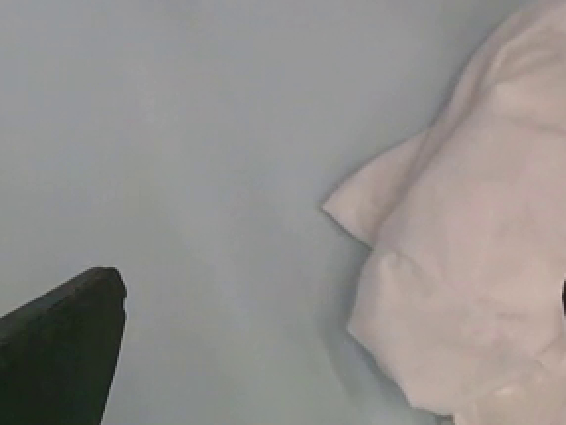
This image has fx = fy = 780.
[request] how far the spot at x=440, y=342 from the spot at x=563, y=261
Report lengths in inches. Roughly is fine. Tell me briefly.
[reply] About 3 in apart.
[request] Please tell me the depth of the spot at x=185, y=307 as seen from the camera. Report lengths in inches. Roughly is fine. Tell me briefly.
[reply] 15 in or so.
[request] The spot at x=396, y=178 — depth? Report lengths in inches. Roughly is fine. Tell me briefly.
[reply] Around 15 in.
